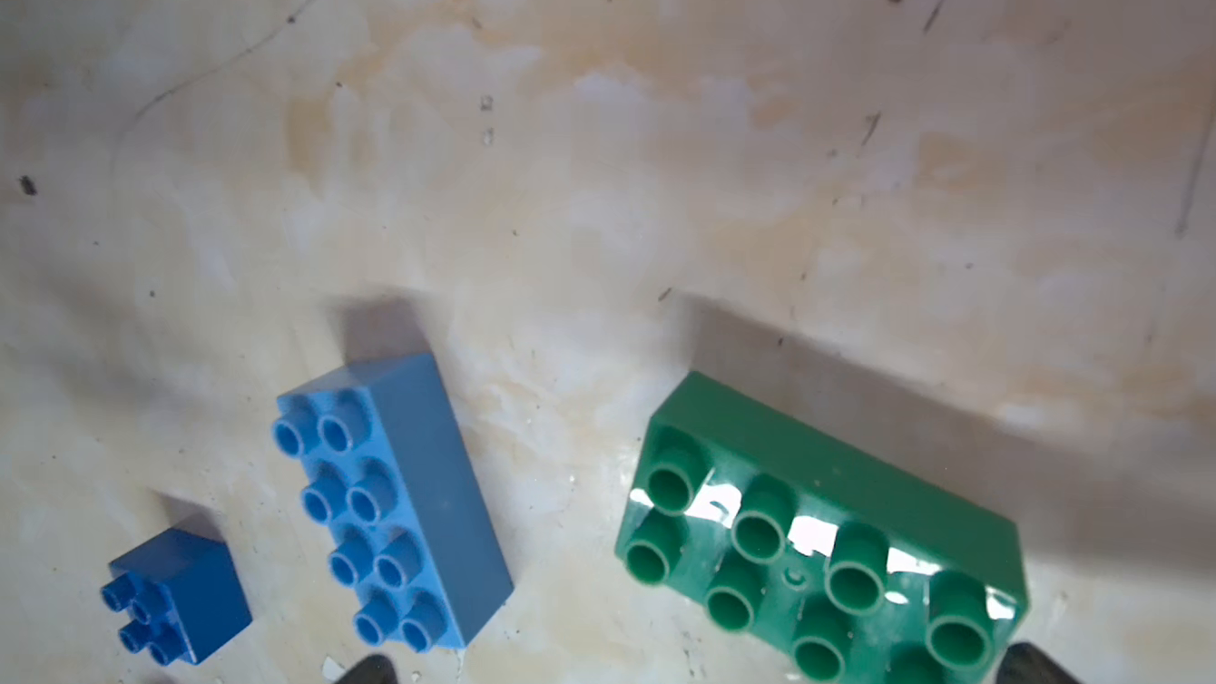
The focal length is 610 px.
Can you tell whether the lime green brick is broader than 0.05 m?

no

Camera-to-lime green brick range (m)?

0.096

